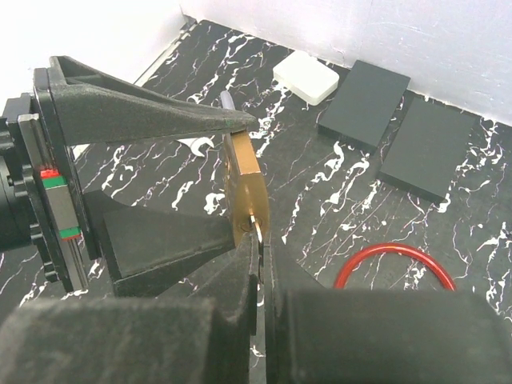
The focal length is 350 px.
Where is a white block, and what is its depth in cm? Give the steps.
Pixel: (303, 75)
Opposite edges: (294, 93), (317, 60)
Size in pixels = √((317 − 294)² + (93 − 60)²) = 40 px
True size ≈ 7.6 cm
Distance = focal length × true size / size in pixels = 350 × 7.6 / 40 = 66.5 cm
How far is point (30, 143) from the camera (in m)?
0.12
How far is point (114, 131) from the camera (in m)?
0.13
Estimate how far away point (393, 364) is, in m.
0.03
